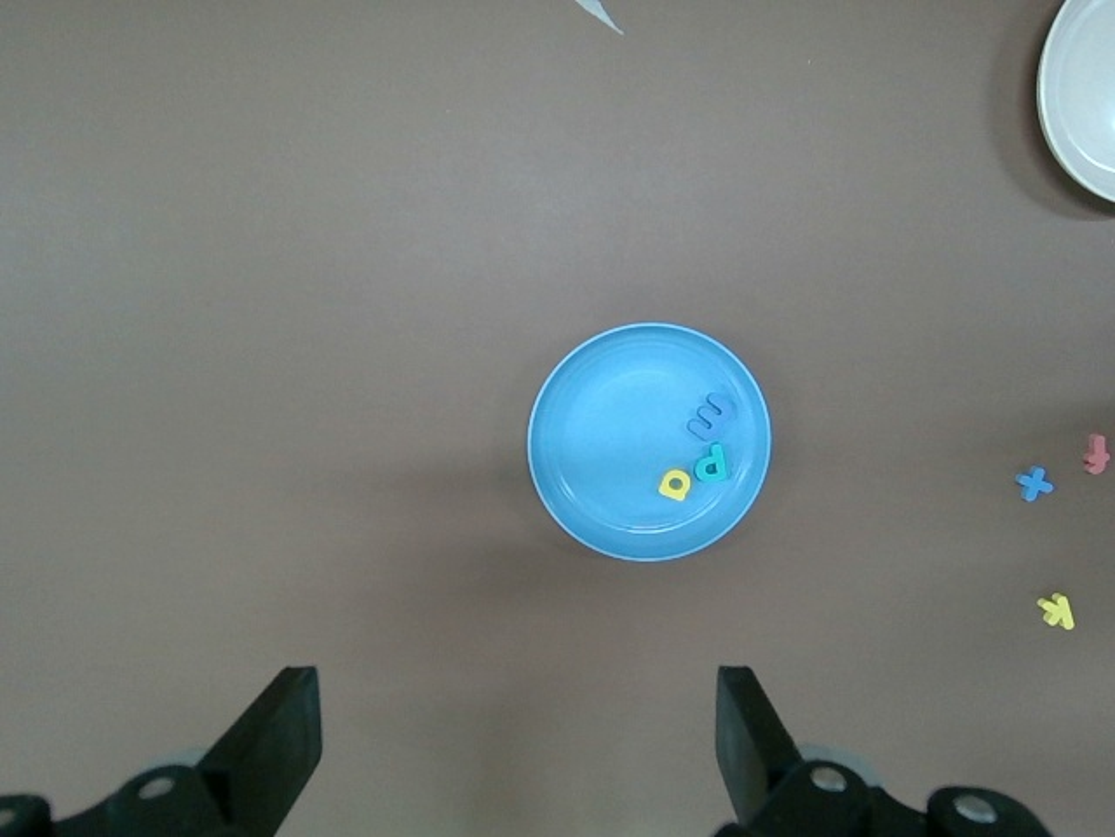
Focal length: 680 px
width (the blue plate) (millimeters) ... 196
